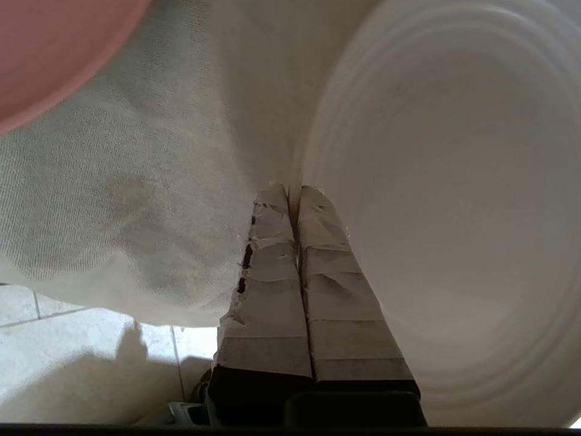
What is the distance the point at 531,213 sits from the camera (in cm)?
20.4

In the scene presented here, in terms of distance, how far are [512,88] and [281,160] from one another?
11.1 cm

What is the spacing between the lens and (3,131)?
0.340ft

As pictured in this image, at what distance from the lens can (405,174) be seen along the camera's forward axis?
178 millimetres

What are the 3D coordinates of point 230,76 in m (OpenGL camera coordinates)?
(-0.023, 0.055, -0.152)

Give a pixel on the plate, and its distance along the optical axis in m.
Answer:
(477, 181), 0.192 m

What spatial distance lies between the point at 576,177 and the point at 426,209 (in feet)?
0.27

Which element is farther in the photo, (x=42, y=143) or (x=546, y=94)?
(x=546, y=94)

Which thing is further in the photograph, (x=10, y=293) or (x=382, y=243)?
(x=10, y=293)

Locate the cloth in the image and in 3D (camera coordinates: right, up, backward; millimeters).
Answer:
(112,199), at (-69, 7, -149)

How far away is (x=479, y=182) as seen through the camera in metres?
0.19

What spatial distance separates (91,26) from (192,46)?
0.116 feet

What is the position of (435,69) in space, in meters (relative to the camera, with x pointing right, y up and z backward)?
(0.061, 0.062, -0.171)

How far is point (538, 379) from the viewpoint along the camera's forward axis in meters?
0.20

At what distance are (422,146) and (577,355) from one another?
0.13m

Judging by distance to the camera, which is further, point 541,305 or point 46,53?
point 541,305

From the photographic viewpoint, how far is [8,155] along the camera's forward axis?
0.12m

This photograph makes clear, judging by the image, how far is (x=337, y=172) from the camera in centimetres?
16.1

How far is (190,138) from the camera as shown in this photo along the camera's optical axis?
15.3 centimetres
